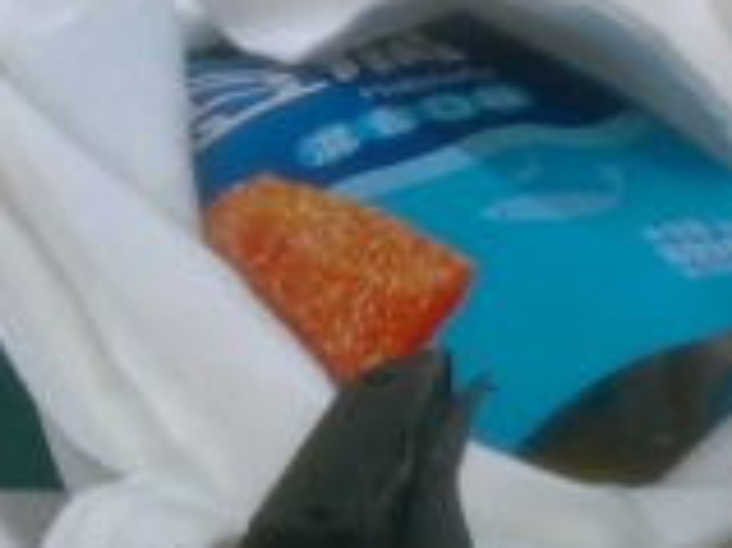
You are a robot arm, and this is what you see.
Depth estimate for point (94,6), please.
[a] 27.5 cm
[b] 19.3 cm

a

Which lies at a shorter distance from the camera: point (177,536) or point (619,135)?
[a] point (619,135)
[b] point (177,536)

b

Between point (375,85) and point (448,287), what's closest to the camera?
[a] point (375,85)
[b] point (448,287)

b

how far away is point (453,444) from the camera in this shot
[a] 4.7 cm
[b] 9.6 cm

b

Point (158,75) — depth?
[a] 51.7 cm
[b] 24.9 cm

b

